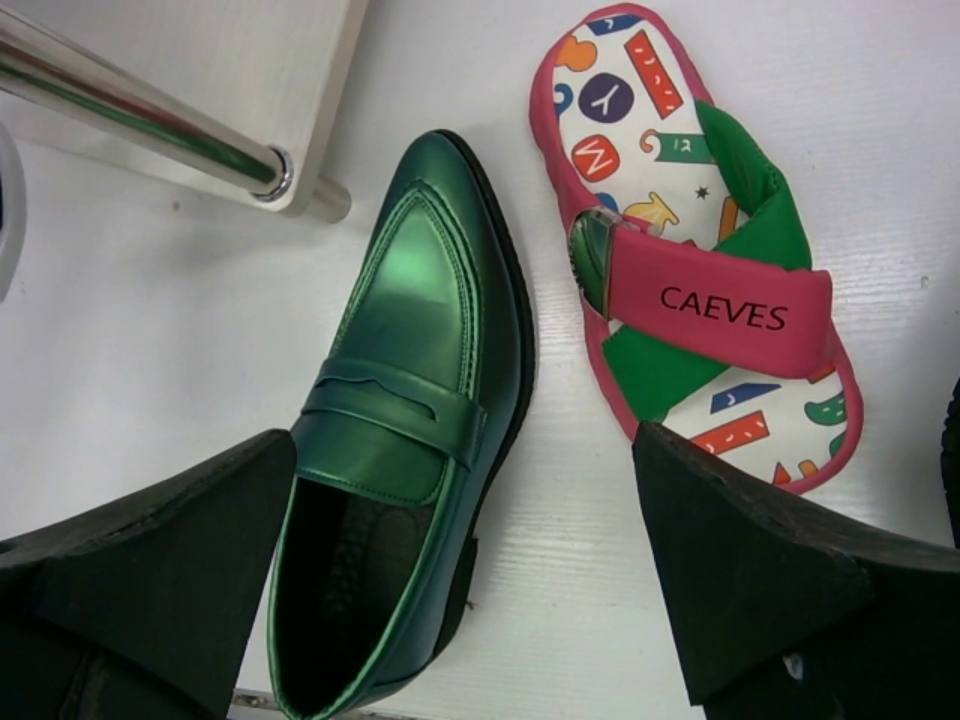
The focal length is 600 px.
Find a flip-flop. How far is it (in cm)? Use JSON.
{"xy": [714, 345], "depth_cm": 23.3}
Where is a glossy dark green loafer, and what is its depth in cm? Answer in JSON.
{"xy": [408, 426], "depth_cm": 27.8}
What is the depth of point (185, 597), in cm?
9.5
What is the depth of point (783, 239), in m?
0.220
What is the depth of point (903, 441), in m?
0.283
